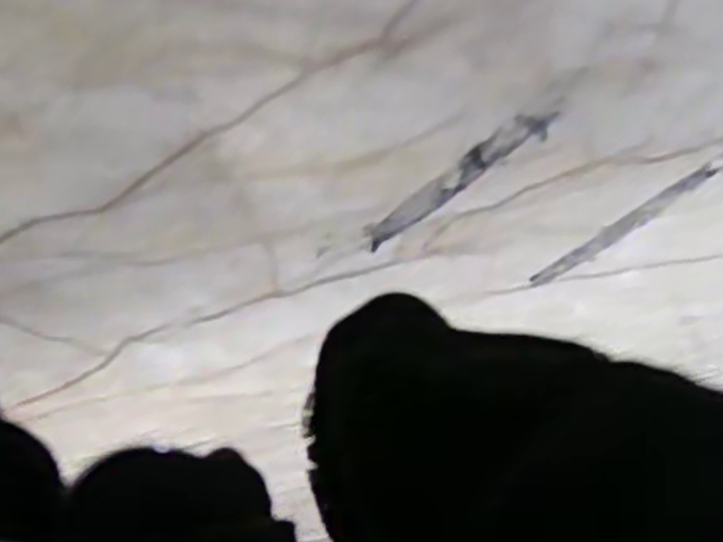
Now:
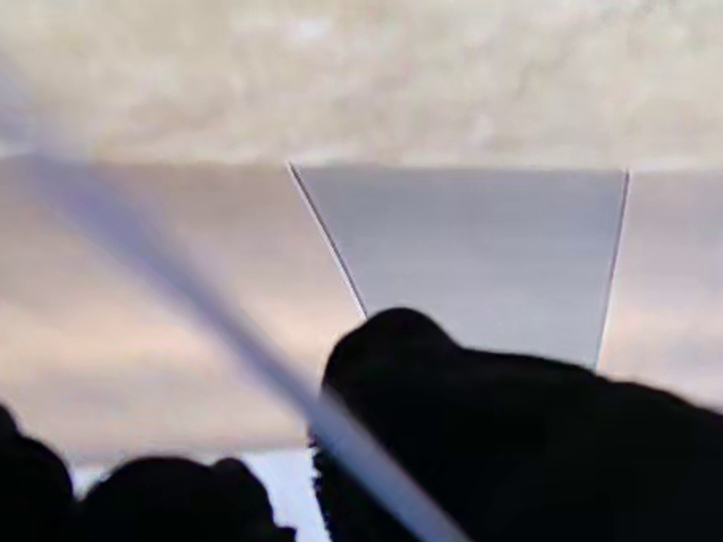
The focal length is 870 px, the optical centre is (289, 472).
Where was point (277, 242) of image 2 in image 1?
out of view
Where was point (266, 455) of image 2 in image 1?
out of view
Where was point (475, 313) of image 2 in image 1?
out of view
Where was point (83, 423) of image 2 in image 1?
out of view
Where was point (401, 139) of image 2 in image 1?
out of view
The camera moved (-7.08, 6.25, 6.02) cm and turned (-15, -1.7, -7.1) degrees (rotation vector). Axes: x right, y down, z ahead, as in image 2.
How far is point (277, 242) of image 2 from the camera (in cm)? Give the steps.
Match in image 1: out of view, so can't triangulate
Depth: about 42.6 cm
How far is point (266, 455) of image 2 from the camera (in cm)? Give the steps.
Match in image 1: out of view, so can't triangulate
Depth: about 43.0 cm
